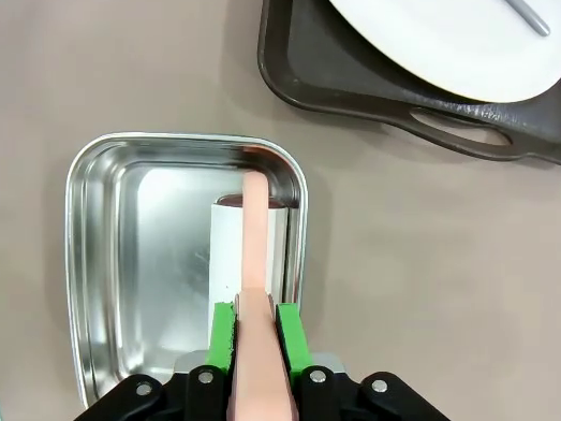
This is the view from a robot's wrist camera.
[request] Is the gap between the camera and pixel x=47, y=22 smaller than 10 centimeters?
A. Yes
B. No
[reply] B.
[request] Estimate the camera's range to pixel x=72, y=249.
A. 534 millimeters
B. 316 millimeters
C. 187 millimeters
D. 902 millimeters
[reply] C.
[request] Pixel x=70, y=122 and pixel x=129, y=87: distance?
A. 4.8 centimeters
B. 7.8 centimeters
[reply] A.
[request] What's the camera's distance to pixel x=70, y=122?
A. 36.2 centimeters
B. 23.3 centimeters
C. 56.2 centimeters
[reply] B.
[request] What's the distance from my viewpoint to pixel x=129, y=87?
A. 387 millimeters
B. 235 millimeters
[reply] B.
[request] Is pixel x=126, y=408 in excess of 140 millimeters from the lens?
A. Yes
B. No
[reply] B.
